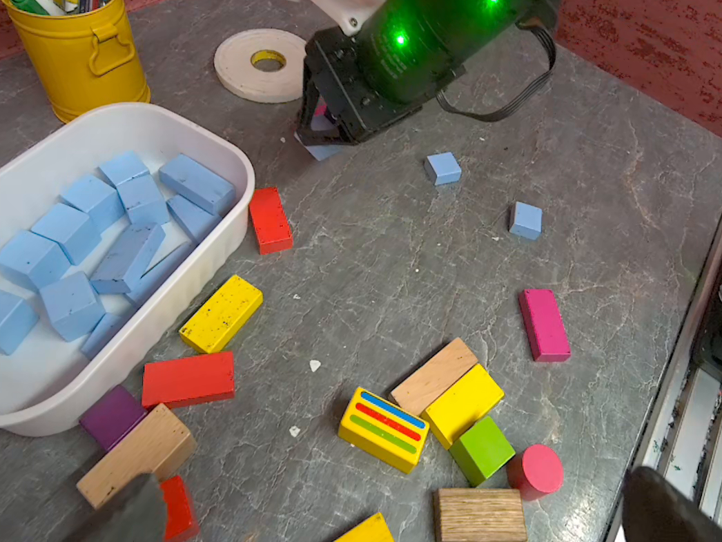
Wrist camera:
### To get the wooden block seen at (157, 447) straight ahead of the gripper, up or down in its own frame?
Down.

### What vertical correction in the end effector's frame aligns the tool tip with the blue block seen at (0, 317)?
10.7 cm down.

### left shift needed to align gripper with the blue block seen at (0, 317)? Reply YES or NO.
YES.

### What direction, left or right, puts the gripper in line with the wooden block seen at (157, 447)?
Left.

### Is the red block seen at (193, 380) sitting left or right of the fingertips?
Left.

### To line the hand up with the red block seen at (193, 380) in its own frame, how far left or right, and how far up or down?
14.2 cm left; 15.3 cm down.

